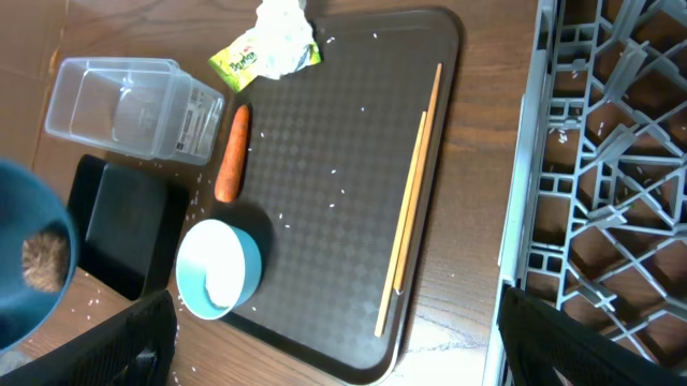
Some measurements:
If the gripper slid straight sideways into the soft tissue, which side of the soft tissue, as the camera sees it, would not take the hit, right or left? left
After rotating the image 180 degrees, would the soft tissue be shown higher than the carrot? no
Camera's-eye view: which sideways move, left or right, would carry the gripper clear of the carrot? right
If the photo is revealed on screen with a downward wipe, which of the carrot or the soft tissue shows up first? the soft tissue
Would the bowl at column 218, row 250 get closer to the centre if the camera's view shifted right? no
Would shoving the carrot rightward bring it closer to the middle of the picture? yes
